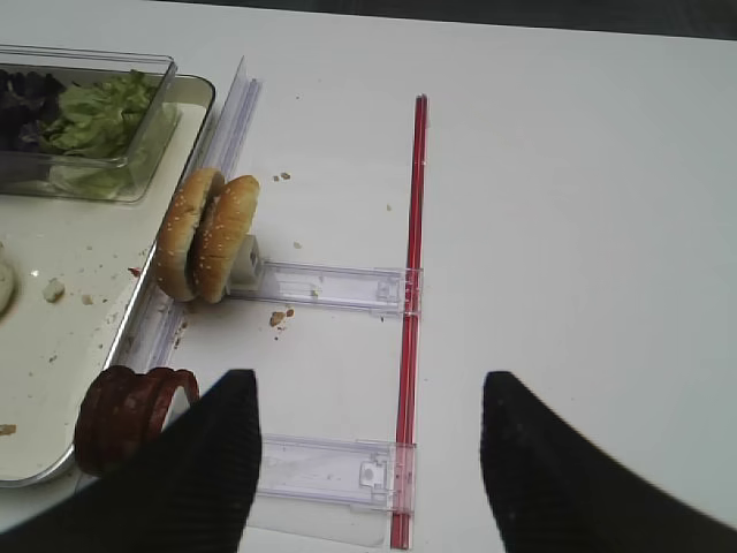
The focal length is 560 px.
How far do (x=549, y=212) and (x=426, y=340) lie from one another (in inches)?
6.34

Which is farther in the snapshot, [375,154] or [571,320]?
[375,154]

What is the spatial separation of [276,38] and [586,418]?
0.472 meters

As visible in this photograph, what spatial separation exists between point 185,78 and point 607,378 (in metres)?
0.423

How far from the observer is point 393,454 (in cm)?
33.6

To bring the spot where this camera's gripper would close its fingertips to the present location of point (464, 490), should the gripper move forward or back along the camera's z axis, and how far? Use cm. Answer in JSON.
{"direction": "forward", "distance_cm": 20.5}

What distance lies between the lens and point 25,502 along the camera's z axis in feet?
1.032

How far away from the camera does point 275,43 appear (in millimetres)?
590

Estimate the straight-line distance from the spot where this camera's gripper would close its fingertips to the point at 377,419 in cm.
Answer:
23.9

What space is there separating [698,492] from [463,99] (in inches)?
14.74

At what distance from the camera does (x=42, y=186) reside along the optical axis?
17.12 inches

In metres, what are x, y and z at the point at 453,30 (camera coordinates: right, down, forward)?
(0.089, -0.249, 0.616)

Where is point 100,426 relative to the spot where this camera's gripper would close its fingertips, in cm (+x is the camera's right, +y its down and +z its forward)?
(-13.0, 4.8, 15.3)

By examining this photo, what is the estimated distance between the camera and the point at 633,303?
407mm

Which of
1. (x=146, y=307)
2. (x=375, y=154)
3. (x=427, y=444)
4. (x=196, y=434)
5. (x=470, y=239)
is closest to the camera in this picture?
(x=196, y=434)

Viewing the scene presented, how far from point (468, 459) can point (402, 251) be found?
0.519ft

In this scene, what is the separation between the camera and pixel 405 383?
363 millimetres

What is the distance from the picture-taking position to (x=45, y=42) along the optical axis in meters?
0.570

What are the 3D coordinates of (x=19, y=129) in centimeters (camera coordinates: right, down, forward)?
(-27.7, -10.2, 44.4)

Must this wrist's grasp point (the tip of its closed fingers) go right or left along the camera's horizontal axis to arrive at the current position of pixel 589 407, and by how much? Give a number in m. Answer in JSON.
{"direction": "right", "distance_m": 0.138}

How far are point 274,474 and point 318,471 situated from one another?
25mm

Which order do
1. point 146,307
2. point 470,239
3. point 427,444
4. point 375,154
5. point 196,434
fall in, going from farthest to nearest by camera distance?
point 375,154 > point 470,239 > point 146,307 > point 427,444 > point 196,434

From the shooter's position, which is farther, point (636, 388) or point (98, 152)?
point (98, 152)

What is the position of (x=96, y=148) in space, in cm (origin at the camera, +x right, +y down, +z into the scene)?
(-21.2, -8.6, 43.6)

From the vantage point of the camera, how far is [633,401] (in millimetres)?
362

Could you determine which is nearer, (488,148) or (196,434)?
(196,434)

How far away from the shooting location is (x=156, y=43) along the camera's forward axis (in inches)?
22.85
